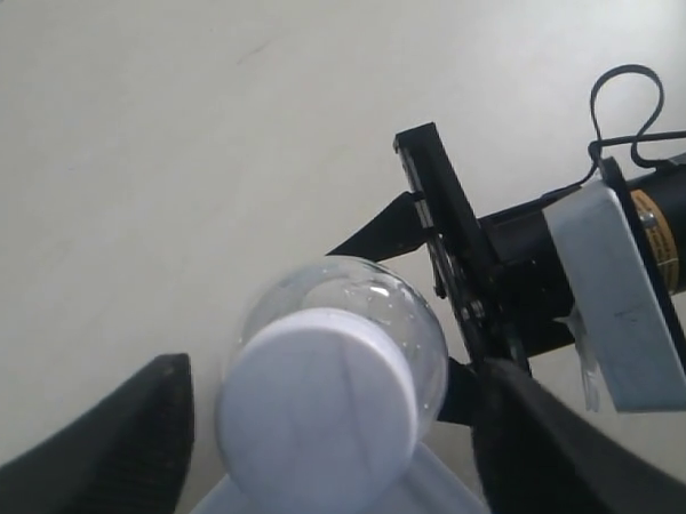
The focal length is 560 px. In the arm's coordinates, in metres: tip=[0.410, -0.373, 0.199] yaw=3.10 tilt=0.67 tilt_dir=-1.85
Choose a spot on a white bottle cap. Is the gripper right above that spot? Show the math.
White bottle cap: at (318, 417)
Going straight down, the gripper lands at: (343, 398)
Offset right in the image ≈ -0.008 m
Offset up in the image ≈ -0.003 m
Image right, in the arm's axes = (cos(yaw), sin(yaw)) = (cos(3.10), sin(3.10)) = (-0.999, 0.042)
Image up, in the arm's axes = (-sin(yaw), cos(yaw)) = (-0.042, -0.999)
Move = offset right × image right + offset up × image up = -0.008 × (-0.999, 0.042) + (-0.003) × (-0.042, -0.999) = (0.008, 0.003) m
Target = tip + move = (0.410, -0.373) + (0.008, 0.003) = (0.418, -0.370) m
Length of the move = √(0.008² + 0.003²) = 0.009 m
Lined up (within 0.02 m)? 0.009 < 0.02, so yes
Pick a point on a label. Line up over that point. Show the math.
Label: at (661, 239)
Going straight down, the gripper lands at: (343, 398)
Offset right in the image ≈ 0.137 m
Offset up in the image ≈ 0.064 m
Image right, in the arm's axes = (cos(yaw), sin(yaw)) = (cos(3.10), sin(3.10)) = (-0.999, 0.042)
Image up, in the arm's axes = (-sin(yaw), cos(yaw)) = (-0.042, -0.999)
Move = offset right × image right + offset up × image up = 0.137 × (-0.999, 0.042) + 0.064 × (-0.042, -0.999) = (-0.140, -0.058) m
Target = tip + move = (0.410, -0.373) + (-0.140, -0.058) = (0.270, -0.431) m
Length of the move = √((-0.140)² + (-0.058)²) = 0.152 m
Lined up before the move (within 0.02 m)? 0.152 ≥ 0.02, so no
